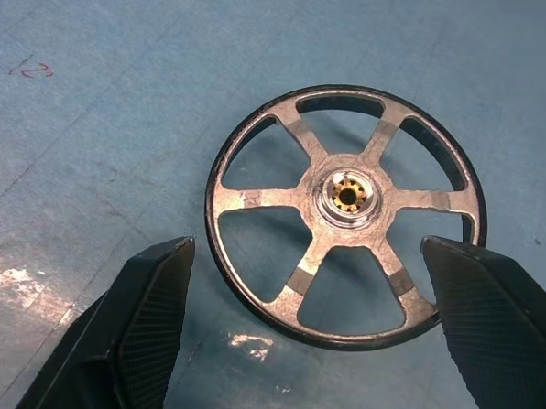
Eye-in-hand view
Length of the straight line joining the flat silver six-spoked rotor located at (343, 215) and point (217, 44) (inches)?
3.7
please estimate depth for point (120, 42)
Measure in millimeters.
142
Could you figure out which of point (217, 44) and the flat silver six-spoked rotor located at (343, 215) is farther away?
point (217, 44)
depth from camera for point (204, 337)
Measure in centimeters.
11.4
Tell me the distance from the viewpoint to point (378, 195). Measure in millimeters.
117
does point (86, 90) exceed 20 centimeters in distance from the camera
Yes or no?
No
